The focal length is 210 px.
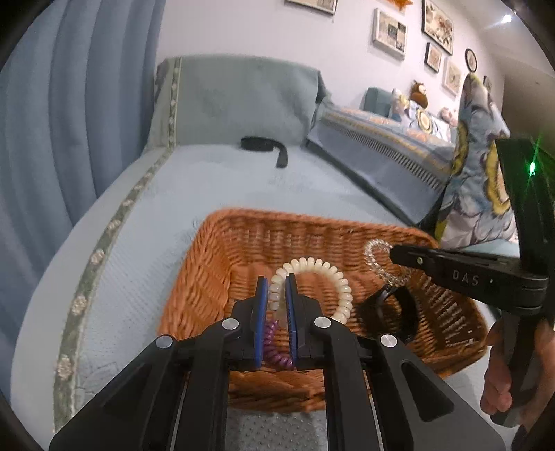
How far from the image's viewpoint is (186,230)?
29.9 centimetres

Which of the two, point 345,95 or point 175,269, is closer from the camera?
point 175,269

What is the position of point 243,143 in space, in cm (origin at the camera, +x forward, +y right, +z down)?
(81.1, -14.0, -34.8)

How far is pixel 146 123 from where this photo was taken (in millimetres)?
787

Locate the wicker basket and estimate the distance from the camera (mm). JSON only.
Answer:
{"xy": [215, 271], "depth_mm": 193}

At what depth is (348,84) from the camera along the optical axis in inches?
40.80

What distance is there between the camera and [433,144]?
426 mm

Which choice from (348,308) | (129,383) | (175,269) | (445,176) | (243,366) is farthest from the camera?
(445,176)

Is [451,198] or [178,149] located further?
[178,149]

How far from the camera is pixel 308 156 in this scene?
800 mm

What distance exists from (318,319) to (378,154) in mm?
627

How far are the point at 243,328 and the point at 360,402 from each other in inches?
2.03

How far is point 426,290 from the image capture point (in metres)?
0.215

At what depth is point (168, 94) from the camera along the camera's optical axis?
717mm

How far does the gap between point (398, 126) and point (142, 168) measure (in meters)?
0.822

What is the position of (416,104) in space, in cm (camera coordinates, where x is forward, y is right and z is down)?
(94.4, 86.2, -77.8)

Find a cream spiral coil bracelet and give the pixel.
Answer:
(321,278)

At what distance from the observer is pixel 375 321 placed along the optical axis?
0.181 meters

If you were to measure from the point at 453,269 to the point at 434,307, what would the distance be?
6.35 inches
